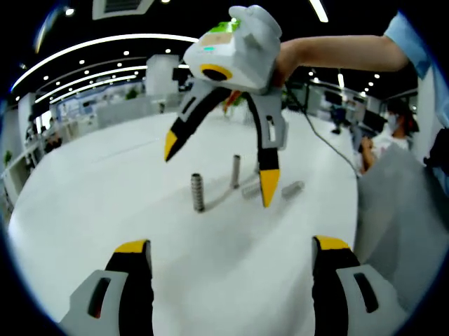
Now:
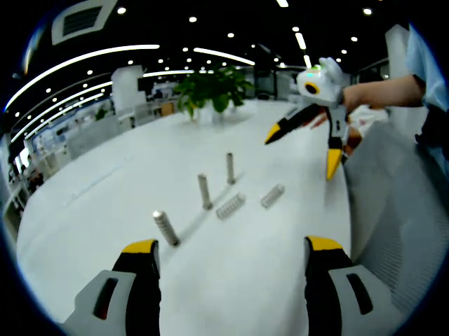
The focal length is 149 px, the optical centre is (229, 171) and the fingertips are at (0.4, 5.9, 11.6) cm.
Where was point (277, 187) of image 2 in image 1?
[297, 183]
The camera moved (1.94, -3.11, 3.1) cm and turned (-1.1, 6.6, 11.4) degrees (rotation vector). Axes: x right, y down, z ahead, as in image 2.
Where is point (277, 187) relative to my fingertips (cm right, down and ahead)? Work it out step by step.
Match in image 1: (297, 183)
Lens distortion: small
With the camera's turn undone = (297, 183) rotated by (1.1, -6.6, -11.4) degrees = (278, 168)
Disparity in y = 168 − 187 = -19 px
Pixels from centre = 168 − 171 = -3 px
Depth = (focal length × move down − pixels from centre × move ahead) / disparity = (149 × (-3.11) − (-3) × 3.1) / (-19) = (-463.39 − (-9.3)) / (-19) = -454.09 / (-19) = 23.9 cm
Right of the camera ≈ 8.0 cm
Down from the camera ≈ 2.7 cm
From the fingertips = (right, down, depth) − fingertips = (8.0, 2.7, 23.9) − (0.4, 5.9, 11.6) = (7.6, -3.2, 12.3) cm
Would closing now pinch that exact spot? no
